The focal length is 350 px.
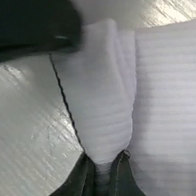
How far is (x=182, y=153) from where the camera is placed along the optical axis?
141 mm

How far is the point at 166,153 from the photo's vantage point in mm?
142

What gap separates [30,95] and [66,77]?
0.097 feet

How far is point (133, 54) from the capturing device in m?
0.14

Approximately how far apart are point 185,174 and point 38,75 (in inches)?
3.16

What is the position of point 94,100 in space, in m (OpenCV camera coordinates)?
(-0.001, 0.001, 0.142)

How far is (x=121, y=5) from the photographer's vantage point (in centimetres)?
15.6

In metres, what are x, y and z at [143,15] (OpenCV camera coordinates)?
(0.020, -0.035, 0.153)

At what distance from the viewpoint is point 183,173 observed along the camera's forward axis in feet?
0.46

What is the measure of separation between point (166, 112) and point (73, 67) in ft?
0.14

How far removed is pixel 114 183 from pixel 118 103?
0.04 m

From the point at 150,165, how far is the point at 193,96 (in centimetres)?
3.3

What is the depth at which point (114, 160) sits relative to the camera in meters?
0.13

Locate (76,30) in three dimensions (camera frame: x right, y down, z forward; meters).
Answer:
(-0.008, -0.024, 0.129)

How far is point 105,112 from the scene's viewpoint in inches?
5.52

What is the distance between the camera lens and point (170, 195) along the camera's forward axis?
0.14 m

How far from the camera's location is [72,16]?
126mm
